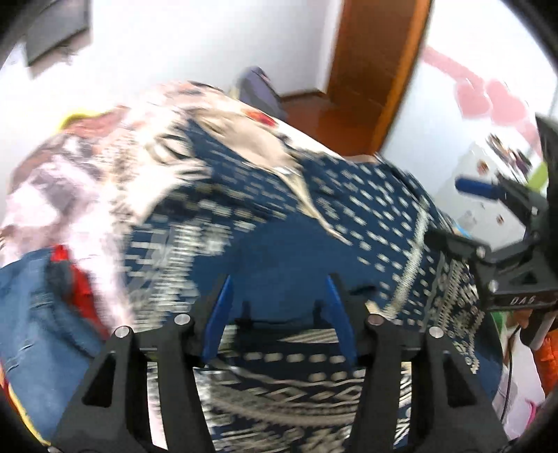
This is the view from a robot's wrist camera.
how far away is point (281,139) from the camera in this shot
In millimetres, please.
466mm
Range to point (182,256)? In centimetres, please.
21.0cm
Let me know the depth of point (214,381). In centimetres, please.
14.7cm
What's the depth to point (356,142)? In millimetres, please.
1394mm
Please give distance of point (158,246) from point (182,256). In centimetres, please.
3.5cm
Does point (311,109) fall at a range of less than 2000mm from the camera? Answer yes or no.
Yes
